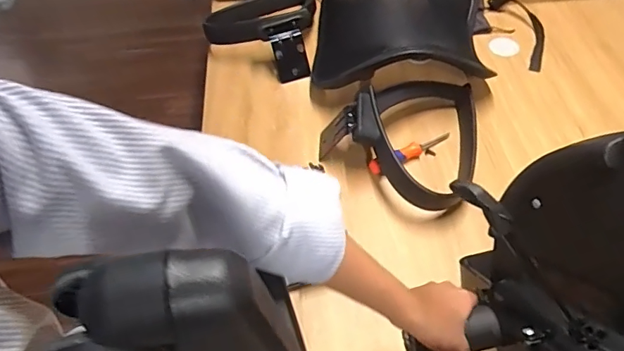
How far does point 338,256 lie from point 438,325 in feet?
0.469

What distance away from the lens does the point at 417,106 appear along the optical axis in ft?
3.206

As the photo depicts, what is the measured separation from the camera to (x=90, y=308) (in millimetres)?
176

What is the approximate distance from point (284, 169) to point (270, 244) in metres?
0.078

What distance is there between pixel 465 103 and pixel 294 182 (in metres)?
0.679

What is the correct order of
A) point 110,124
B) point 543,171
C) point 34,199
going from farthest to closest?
point 543,171, point 110,124, point 34,199

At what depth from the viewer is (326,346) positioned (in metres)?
0.689

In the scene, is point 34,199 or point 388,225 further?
point 388,225

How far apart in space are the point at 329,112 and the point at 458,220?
1.204 ft

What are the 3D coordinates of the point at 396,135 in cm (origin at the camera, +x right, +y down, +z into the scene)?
(16.5, -7.8, 89.4)

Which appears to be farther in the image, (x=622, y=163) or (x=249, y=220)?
(x=622, y=163)

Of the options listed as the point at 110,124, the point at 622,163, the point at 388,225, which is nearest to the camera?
the point at 110,124

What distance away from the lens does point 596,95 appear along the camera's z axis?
40.35 inches

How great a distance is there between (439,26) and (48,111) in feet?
3.067

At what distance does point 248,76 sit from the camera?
1.122m

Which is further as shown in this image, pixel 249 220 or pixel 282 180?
pixel 282 180

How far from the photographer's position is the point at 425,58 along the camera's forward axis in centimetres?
97.5

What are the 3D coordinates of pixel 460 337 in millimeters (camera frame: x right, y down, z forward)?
(154, 169, 473)

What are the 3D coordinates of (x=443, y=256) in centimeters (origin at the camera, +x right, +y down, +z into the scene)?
(23.3, 14.4, 80.8)

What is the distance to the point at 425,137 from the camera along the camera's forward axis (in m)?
0.904

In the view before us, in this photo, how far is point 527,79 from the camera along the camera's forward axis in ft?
3.400

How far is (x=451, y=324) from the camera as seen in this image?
0.466 m

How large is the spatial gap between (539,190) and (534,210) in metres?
0.024
